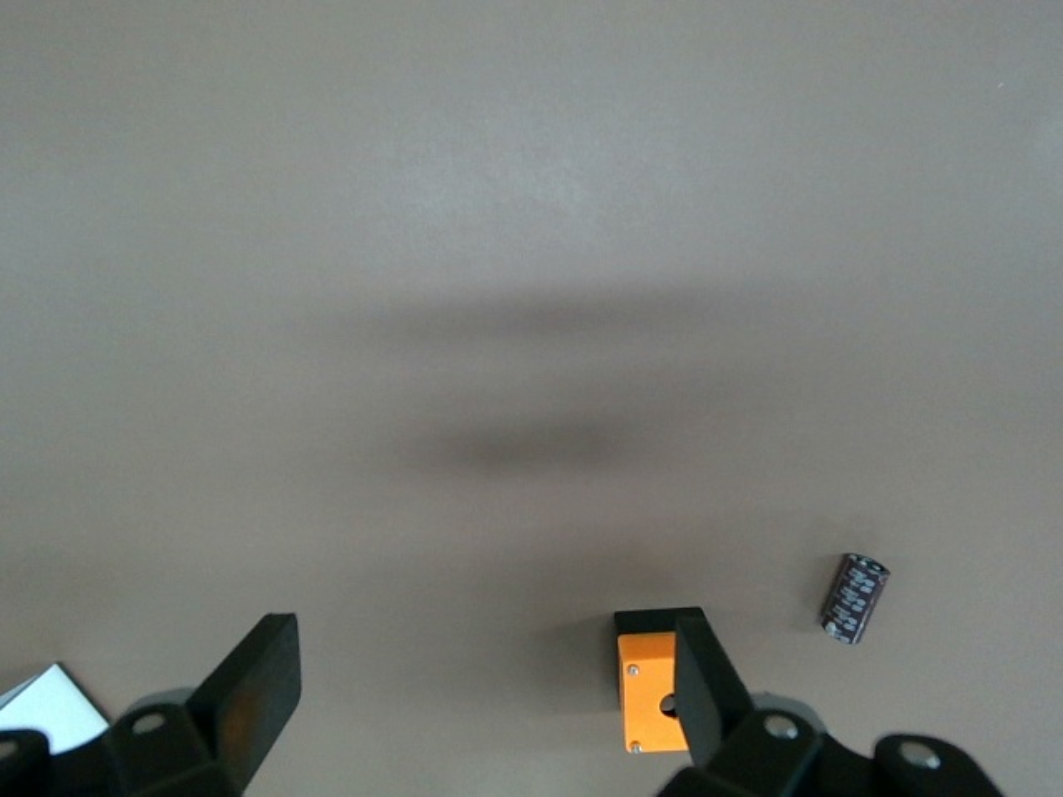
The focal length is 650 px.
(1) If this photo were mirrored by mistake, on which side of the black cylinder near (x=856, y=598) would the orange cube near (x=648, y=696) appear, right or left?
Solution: right
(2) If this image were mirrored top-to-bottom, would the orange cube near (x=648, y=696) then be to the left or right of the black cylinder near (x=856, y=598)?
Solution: left
